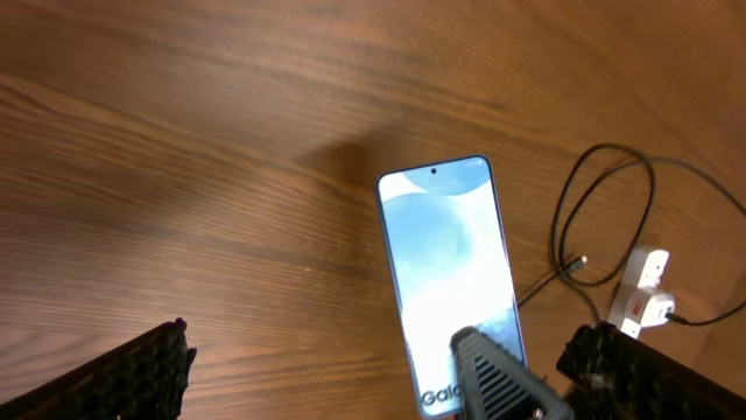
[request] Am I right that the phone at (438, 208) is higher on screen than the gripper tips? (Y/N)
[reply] Y
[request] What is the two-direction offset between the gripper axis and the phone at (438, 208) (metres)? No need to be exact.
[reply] right by 0.04; down by 0.03
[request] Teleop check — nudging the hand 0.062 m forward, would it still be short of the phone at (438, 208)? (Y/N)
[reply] Y
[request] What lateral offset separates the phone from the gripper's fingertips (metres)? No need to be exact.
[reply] right by 0.04
